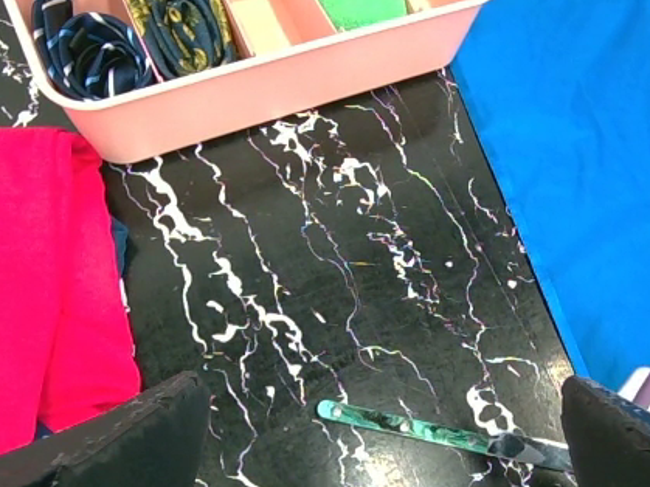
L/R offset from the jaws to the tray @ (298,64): Left 63mm
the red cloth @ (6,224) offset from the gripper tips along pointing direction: 186mm
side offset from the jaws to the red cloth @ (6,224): Left 230mm
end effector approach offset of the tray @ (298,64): 289mm
